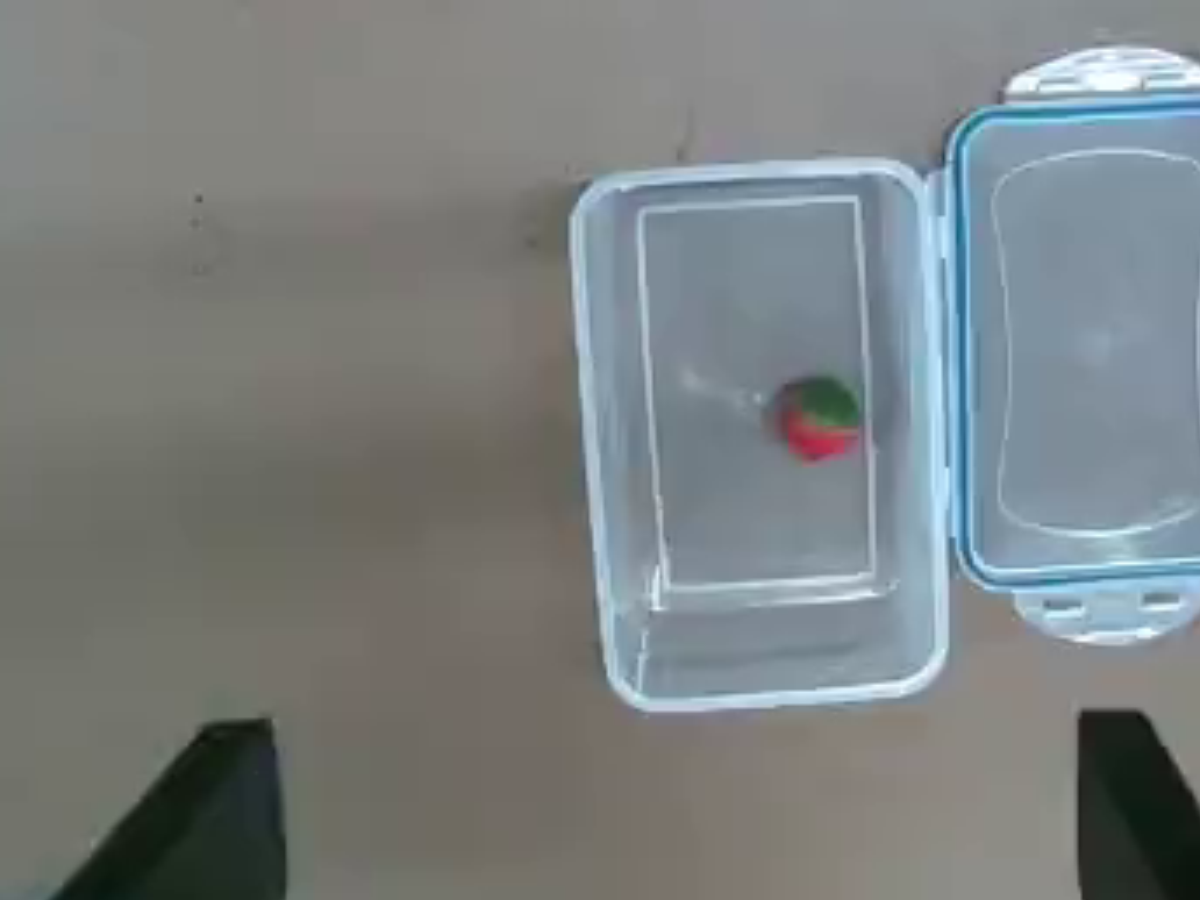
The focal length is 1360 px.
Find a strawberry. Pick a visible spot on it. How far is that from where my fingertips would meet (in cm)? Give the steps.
Where the fingertips would meet: pixel (691, 723), depth ≈ 15.6 cm
Strawberry: pixel (814, 416), depth ≈ 54.1 cm
Forward = object depth − fingertip depth = 54.1 − 15.6 = 38.5 cm
Right of the fingertips ≈ 2.8 cm
Down from the fingertips ≈ 1.2 cm
Straight-line distance = √(forward² + right² + down²) = √(38.5² + 2.8² + 1.2²) = 38.6 cm
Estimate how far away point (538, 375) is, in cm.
55.1
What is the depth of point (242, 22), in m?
0.525
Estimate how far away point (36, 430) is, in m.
0.546
